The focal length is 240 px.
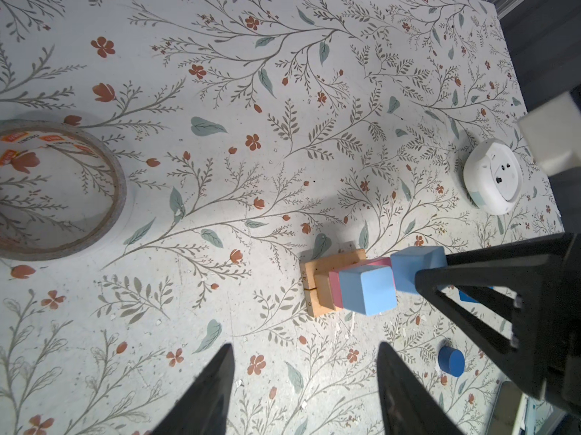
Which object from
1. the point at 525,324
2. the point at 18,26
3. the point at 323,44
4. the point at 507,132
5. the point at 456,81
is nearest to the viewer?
the point at 525,324

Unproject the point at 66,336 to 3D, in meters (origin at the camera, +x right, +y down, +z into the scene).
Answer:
(-0.159, 0.080, 0.184)

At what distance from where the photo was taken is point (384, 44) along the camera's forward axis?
1.163 ft

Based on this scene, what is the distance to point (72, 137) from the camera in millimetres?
183

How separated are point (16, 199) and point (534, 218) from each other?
0.703 m

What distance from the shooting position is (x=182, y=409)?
0.066 m

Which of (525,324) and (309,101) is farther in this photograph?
(309,101)

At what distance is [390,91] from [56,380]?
443 millimetres

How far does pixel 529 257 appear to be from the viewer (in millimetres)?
123

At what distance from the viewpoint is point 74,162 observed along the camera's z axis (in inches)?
7.92

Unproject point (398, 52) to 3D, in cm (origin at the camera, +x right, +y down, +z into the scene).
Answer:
(16.6, -23.6, 36.4)

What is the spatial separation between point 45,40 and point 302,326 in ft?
1.032

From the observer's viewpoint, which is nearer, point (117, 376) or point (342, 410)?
point (117, 376)

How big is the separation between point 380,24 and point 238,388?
1.539 feet

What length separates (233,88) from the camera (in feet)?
0.849

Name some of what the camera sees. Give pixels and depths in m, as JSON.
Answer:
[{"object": "tape roll", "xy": [37, 192], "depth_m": 0.191}]

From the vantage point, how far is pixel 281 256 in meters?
0.249

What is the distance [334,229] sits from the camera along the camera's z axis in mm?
276
